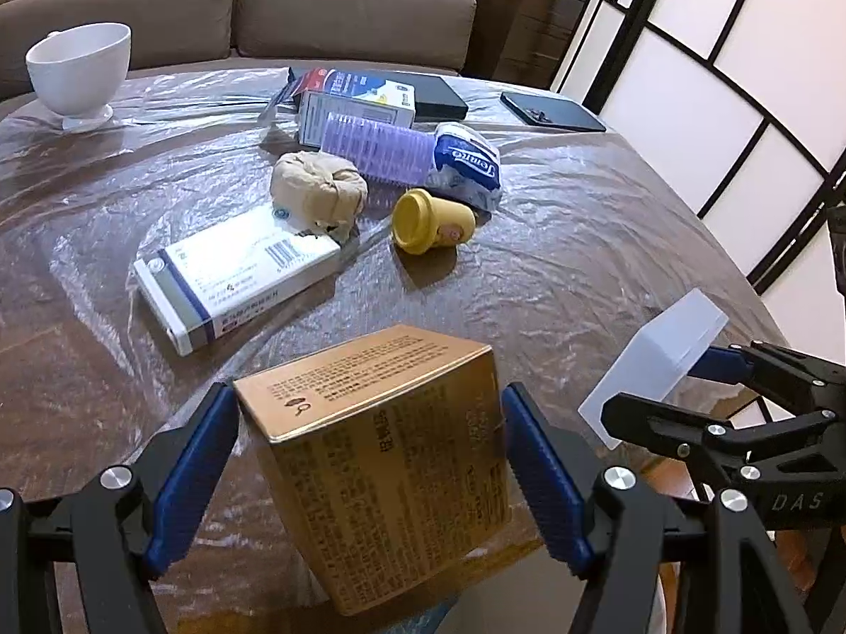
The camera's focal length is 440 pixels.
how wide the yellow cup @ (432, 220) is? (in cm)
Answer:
4.6 centimeters.
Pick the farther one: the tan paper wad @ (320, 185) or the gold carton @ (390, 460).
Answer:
The tan paper wad.
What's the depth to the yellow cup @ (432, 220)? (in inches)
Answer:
9.0 inches.
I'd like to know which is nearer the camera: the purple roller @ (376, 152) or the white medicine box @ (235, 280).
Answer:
The white medicine box.
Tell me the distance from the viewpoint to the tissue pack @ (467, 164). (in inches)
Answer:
10.8 inches.
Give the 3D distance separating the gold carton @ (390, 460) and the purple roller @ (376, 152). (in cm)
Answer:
21.1 centimeters.
